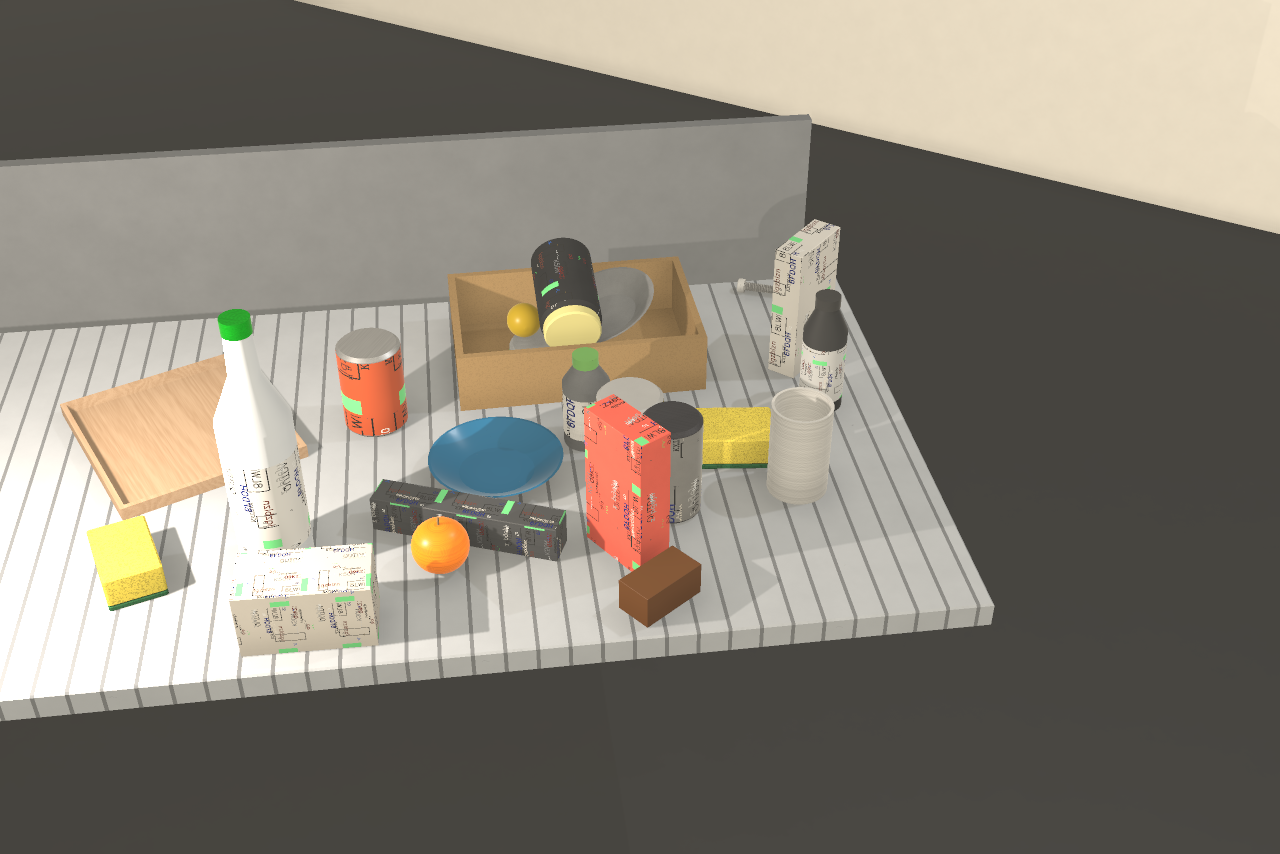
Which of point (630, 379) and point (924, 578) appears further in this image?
point (630, 379)

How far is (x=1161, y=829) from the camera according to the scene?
2.186 m

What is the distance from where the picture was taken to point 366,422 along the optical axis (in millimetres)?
1731

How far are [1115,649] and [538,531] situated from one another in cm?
132.8

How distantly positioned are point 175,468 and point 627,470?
0.558 metres

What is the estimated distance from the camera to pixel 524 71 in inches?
176.60

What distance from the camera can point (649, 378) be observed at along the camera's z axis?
180.6 cm

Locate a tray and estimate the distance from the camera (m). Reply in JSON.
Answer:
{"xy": [155, 436], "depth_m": 1.744}

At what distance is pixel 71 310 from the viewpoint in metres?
2.174

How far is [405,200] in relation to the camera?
214.4 centimetres

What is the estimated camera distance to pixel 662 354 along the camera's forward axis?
1789 mm

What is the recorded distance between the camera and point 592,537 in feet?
5.220

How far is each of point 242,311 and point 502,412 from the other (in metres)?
0.450

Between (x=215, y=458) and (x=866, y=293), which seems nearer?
(x=215, y=458)

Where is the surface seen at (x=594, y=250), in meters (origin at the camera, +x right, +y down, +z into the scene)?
(-0.068, -0.265, 2.234)

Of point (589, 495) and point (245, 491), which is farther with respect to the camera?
point (589, 495)

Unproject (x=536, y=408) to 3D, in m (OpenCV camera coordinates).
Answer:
(-0.125, -0.022, 1.796)

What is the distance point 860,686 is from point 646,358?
881 millimetres
